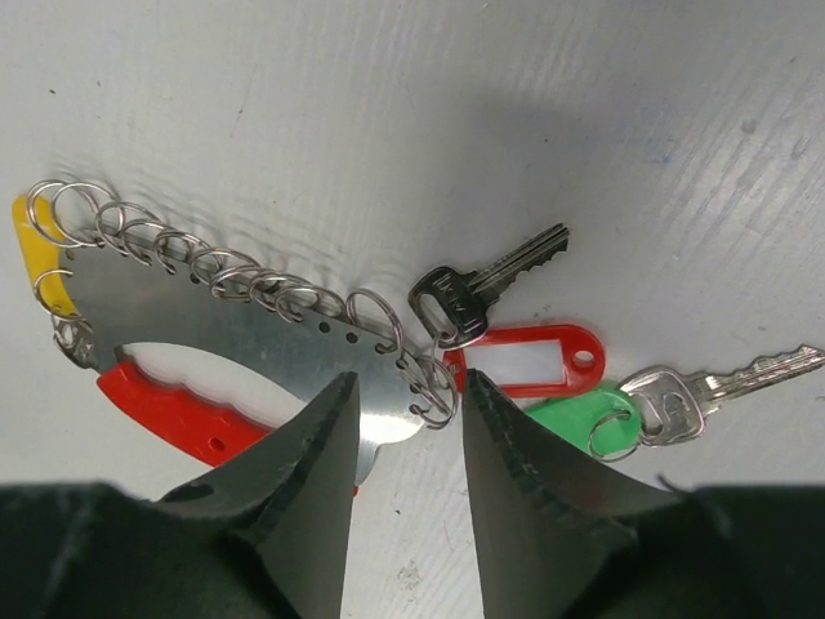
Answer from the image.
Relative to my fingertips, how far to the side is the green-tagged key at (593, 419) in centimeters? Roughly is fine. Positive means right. +6
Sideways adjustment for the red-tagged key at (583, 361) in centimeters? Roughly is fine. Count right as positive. +5
